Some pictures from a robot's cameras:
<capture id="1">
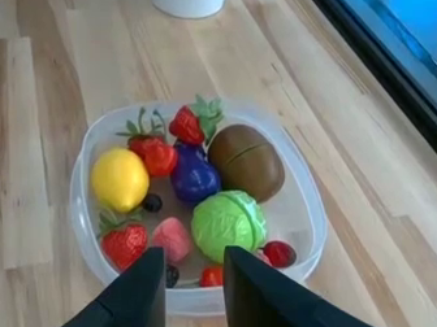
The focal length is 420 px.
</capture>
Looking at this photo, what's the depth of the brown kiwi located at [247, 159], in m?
0.318 meters
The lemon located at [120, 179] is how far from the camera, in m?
0.298 meters
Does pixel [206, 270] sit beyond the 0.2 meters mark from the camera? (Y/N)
Y
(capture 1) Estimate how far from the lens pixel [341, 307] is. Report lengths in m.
0.314 meters
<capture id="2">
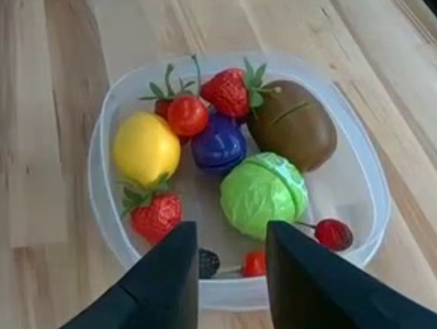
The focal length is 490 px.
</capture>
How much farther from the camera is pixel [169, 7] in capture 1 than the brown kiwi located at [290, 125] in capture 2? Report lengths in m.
0.205 meters
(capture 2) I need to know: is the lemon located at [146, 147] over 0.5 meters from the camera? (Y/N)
N
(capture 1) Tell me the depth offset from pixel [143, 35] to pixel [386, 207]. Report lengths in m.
-0.104 meters
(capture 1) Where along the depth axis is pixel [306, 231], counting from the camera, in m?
0.350 meters
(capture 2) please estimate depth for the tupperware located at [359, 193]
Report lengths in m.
0.351 meters
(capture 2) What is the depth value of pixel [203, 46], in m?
0.424 meters
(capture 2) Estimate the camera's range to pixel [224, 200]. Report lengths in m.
0.303 meters
